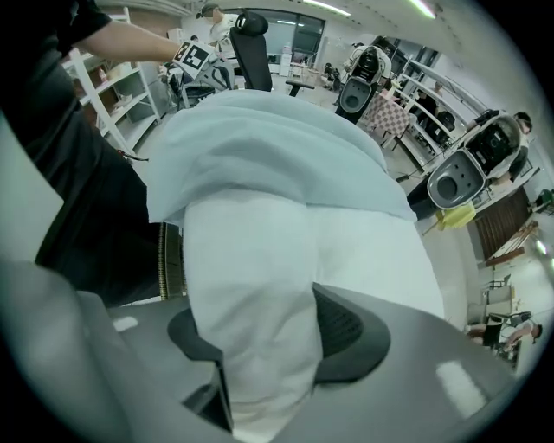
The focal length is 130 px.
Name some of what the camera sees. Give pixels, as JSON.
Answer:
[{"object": "bare pillow", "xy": [260, 285]}, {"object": "pillowcase", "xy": [269, 138]}]

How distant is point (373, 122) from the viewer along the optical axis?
1.336 meters

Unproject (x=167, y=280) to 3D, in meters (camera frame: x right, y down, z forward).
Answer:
(-0.214, 0.115, 0.198)

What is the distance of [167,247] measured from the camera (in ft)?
0.732

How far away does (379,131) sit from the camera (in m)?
1.981

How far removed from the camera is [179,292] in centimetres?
20.3

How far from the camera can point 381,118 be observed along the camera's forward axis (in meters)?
1.254

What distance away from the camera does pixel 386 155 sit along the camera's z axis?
1.651m

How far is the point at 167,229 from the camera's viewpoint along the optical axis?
237mm

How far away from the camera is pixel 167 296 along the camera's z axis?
0.185 metres
